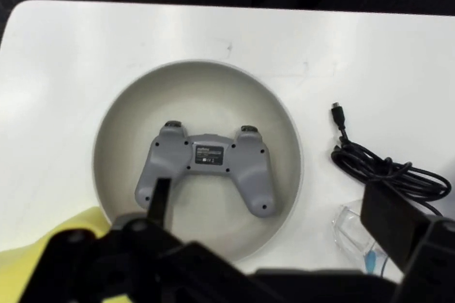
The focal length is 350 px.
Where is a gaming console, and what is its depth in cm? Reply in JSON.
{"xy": [208, 156], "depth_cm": 38.3}
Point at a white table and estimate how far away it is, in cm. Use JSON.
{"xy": [46, 98], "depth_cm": 42.3}
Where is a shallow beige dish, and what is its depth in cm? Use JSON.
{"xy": [201, 98], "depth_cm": 40.7}
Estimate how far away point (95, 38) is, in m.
0.416
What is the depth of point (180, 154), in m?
0.379
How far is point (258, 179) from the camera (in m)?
0.373
